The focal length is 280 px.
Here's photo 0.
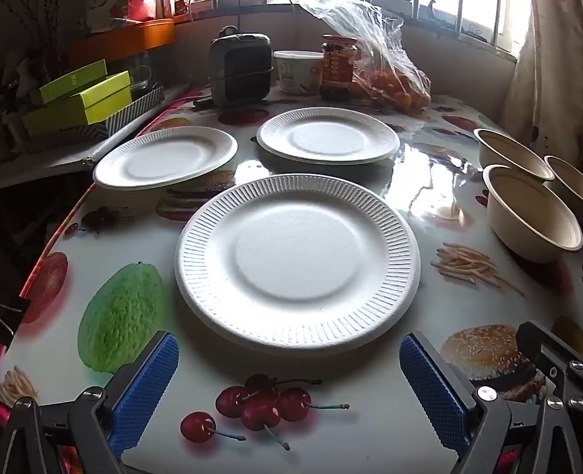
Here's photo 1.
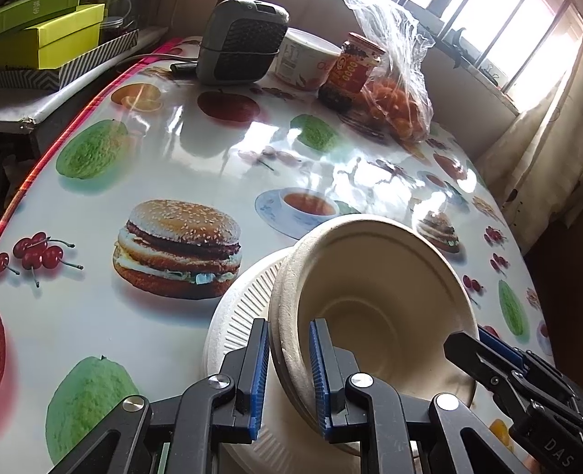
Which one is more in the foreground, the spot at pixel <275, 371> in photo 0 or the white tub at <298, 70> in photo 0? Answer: The spot at pixel <275, 371> in photo 0
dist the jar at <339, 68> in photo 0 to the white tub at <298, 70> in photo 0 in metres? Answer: 0.085m
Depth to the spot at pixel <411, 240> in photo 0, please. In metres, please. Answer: 0.197m
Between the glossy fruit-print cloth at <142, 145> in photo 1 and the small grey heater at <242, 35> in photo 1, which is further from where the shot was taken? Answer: The small grey heater
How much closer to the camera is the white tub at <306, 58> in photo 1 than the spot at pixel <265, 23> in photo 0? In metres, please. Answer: 0.217m
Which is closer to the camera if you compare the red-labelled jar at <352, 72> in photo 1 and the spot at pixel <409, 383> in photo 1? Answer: The spot at pixel <409, 383> in photo 1
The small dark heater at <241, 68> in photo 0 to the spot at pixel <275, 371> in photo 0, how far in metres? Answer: 0.452m
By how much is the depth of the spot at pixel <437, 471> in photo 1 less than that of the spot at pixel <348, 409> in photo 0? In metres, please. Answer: 0.079m
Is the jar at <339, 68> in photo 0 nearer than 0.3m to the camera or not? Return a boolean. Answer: False
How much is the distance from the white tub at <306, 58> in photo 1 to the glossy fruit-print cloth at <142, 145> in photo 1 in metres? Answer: 0.308m
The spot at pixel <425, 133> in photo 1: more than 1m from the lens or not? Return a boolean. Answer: False
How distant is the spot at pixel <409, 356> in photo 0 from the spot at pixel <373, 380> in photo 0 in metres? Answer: 0.051m
